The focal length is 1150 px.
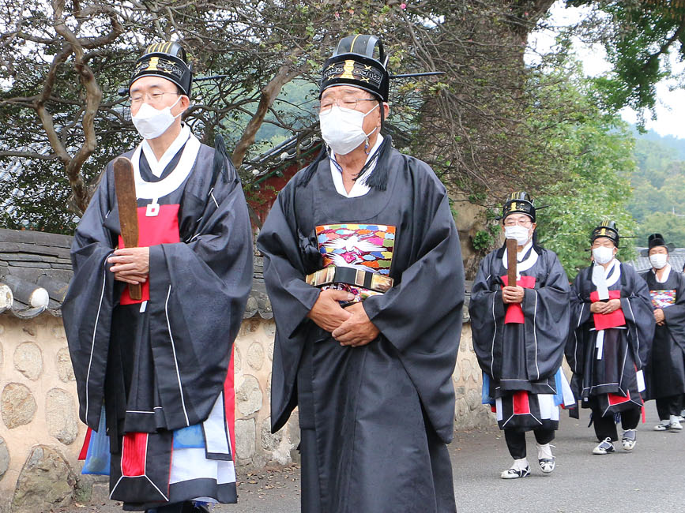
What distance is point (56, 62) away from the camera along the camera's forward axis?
402 inches

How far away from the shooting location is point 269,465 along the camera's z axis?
963 cm

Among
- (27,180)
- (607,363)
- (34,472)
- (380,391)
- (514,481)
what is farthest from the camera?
(27,180)

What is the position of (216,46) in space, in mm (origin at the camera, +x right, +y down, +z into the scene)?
(-1156, -1928, 10500)

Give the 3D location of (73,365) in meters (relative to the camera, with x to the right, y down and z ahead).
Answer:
(-1.13, 0.46, 4.81)

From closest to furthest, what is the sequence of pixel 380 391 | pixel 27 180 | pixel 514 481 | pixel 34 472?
pixel 380 391 < pixel 34 472 < pixel 514 481 < pixel 27 180

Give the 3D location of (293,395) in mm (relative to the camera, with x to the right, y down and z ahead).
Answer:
(-196, 550, 4580)

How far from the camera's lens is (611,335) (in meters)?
11.1

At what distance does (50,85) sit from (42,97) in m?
0.17

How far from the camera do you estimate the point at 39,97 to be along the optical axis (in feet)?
35.0

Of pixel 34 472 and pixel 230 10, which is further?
pixel 230 10

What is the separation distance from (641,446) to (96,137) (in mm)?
6601

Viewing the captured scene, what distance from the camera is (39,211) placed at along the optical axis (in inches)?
543

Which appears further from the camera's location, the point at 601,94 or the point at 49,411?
the point at 601,94

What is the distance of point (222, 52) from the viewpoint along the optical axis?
433 inches

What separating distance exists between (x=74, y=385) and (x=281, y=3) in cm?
411

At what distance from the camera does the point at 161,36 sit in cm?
1012

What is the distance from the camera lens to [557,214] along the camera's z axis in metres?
26.2

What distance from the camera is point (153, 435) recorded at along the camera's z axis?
14.7ft

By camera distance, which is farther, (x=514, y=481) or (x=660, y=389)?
(x=660, y=389)

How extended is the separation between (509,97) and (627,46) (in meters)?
6.18

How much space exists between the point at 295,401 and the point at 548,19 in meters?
11.4

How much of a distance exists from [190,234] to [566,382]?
6.49 m
